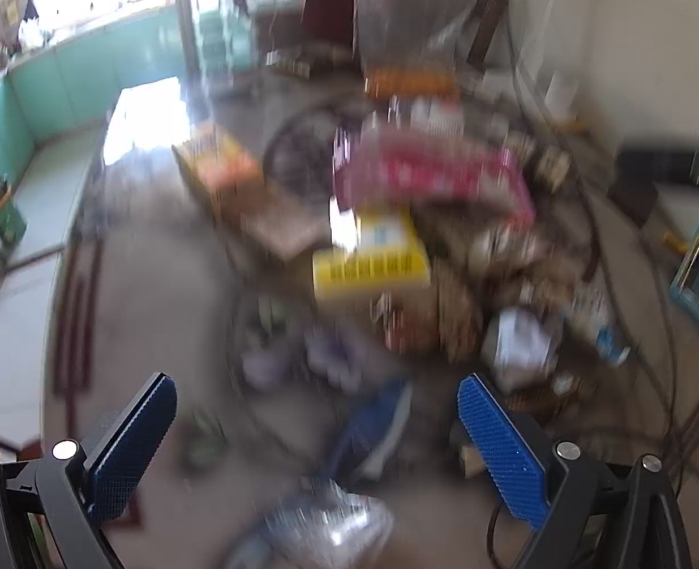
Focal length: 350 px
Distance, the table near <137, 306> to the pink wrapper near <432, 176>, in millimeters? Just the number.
263
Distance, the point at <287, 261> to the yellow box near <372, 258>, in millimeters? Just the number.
80
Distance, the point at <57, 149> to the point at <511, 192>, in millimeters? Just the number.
2789
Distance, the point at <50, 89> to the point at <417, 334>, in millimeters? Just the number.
2844
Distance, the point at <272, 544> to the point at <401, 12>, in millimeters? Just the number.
656
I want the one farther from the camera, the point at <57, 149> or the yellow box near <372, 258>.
point at <57, 149>
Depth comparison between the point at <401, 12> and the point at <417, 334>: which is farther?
point at <401, 12>
